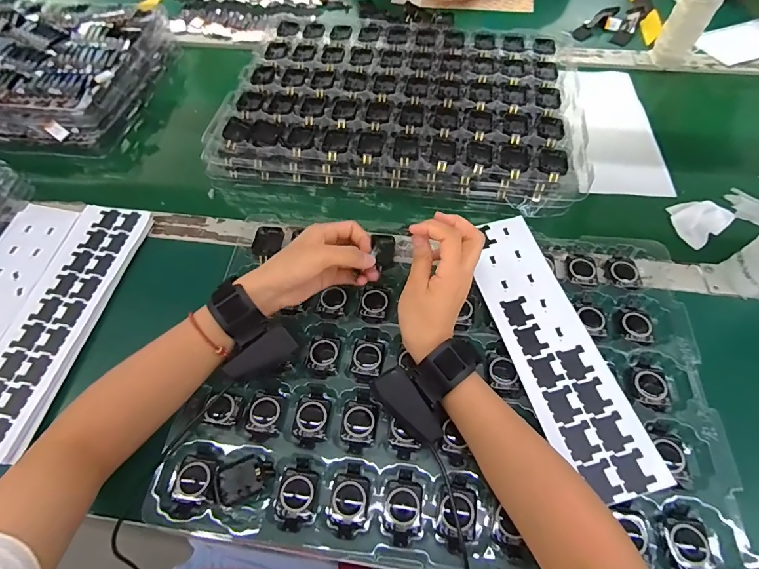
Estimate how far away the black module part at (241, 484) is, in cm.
34.6
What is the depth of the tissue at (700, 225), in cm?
49.8
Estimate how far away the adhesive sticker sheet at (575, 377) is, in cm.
39.6
